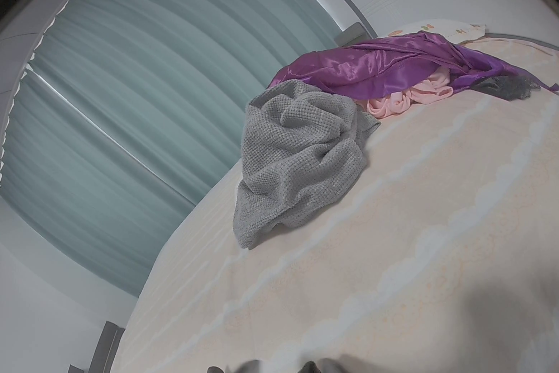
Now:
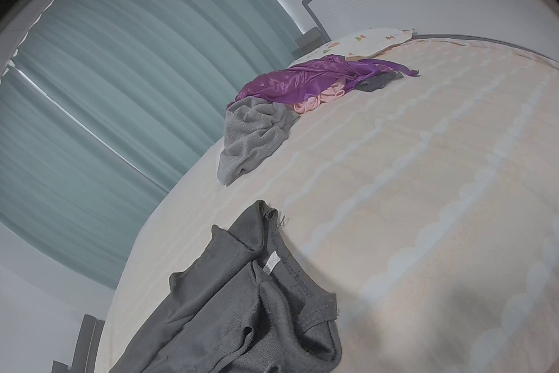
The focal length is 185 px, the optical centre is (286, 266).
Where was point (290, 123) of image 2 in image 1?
[364, 133]
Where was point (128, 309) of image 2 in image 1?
[128, 372]
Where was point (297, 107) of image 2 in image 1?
[372, 107]
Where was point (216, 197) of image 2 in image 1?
[231, 267]
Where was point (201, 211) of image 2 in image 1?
[209, 280]
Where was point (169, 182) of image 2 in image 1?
[196, 194]
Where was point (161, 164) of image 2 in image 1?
[186, 175]
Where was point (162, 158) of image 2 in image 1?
[188, 169]
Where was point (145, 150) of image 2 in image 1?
[170, 160]
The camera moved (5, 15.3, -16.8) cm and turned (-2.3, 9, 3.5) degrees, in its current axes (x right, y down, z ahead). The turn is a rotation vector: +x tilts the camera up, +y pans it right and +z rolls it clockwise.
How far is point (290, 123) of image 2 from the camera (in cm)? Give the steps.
Match in image 1: (364, 133)
Lens distortion: too large to triangulate
Depth ≈ 37.0 cm
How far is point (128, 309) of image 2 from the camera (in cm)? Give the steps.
Match in image 1: (128, 372)
Lens distortion: too large to triangulate
Depth ≈ 45.6 cm
